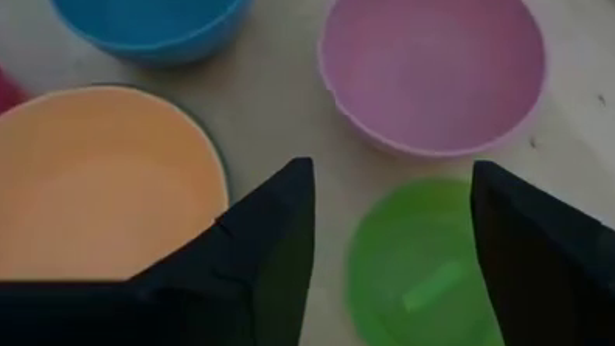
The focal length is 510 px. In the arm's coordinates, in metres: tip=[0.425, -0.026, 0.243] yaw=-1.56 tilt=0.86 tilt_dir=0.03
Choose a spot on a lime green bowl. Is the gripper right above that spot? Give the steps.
Lime green bowl: pixel (416, 292)
Where the gripper would land: (361, 311)
Error right in the image ≈ 0.037 m
Error up in the image ≈ 0.012 m
Image right, in the arm's axes = (cos(yaw), sin(yaw)) = (cos(-1.56), sin(-1.56)) = (0.011, -1.000)
Image up, in the arm's axes = (-sin(yaw), cos(yaw)) = (1.000, 0.011)
Move = error right * image right + error up * image up = 0.037 * (0.011, -1.000) + 0.012 * (1.000, 0.011) = (0.012, -0.037) m
New position = tip + move = (0.425, -0.026) + (0.012, -0.037) = (0.437, -0.063) m
Length of the move = sqrt(0.012^2 + (-0.037)^2) = 0.039 m
Lined up (within 0.02 m)? 0.039 >= 0.02, so no
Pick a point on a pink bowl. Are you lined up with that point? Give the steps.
Pink bowl: pixel (430, 48)
Where the gripper would land: (361, 311)
Error right in the image ≈ 0.057 m
Error up in the image ≈ 0.191 m
Image right, in the arm's axes = (cos(yaw), sin(yaw)) = (cos(-1.56), sin(-1.56)) = (0.011, -1.000)
Image up, in the arm's axes = (-sin(yaw), cos(yaw)) = (1.000, 0.011)
Move = error right * image right + error up * image up = 0.057 * (0.011, -1.000) + 0.191 * (1.000, 0.011) = (0.192, -0.055) m
New position = tip + move = (0.425, -0.026) + (0.192, -0.055) = (0.617, -0.081) m
Length of the move = sqrt(0.192^2 + (-0.055)^2) = 0.200 m
Lined up (within 0.02 m)? 0.200 >= 0.02, so no
